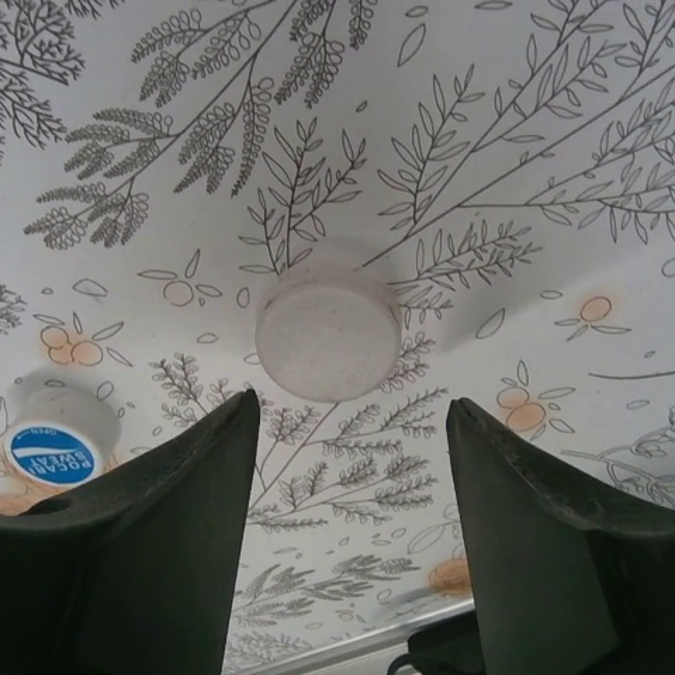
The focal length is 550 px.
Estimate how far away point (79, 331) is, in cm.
15.8
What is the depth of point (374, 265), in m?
0.147
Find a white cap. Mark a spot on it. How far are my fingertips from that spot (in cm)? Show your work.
Where the fingertips would meet: at (352, 406), depth ≈ 14.9 cm
White cap: at (329, 329), depth ≈ 15.8 cm
Forward = object depth − fingertip depth = 15.8 − 14.9 = 0.9 cm
Right of the fingertips ≈ -0.6 cm
Down from the fingertips ≈ -2.1 cm
Straight-line distance = √(forward² + right² + down²) = √(0.9² + (-0.6)² + (-2.1)²) = 2.4 cm
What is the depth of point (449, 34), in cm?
11.7
